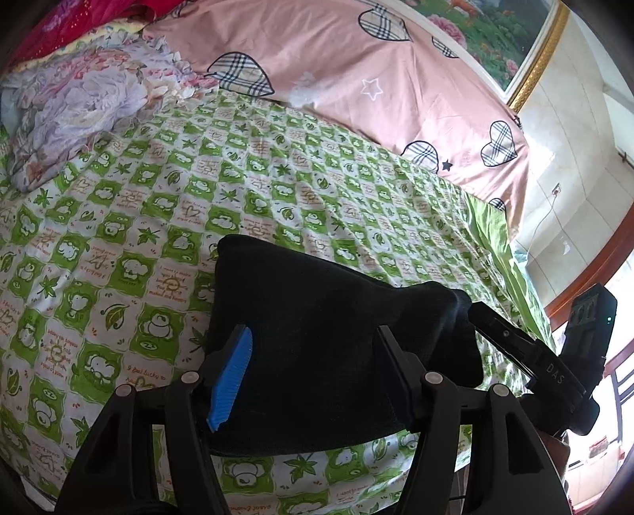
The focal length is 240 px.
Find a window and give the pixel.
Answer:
[618,357]

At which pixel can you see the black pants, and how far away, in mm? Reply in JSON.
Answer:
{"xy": [317, 317], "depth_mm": 160}

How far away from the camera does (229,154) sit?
0.34 meters

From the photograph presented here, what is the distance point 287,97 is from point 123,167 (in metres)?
0.40

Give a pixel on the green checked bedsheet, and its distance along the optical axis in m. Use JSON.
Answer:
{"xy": [159, 222], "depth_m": 0.219}

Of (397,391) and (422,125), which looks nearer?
(397,391)

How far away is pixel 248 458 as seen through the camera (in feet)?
0.42

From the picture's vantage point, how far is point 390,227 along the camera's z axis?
1.419 ft

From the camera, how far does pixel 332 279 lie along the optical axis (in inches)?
7.10

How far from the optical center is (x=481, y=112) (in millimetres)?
554

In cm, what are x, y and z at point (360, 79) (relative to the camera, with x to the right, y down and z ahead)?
(11.5, -43.9, 44.5)

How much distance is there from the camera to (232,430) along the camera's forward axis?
103 millimetres

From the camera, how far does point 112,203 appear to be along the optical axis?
0.20 metres

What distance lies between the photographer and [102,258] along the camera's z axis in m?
0.16

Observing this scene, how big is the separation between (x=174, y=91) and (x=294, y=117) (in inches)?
10.74

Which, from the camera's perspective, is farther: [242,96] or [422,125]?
[422,125]

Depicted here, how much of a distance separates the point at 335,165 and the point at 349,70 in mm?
262

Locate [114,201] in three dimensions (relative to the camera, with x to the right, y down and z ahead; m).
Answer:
(-0.223, -0.073, 0.203)

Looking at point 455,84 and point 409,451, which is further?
point 455,84

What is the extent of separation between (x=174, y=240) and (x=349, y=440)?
0.751 ft
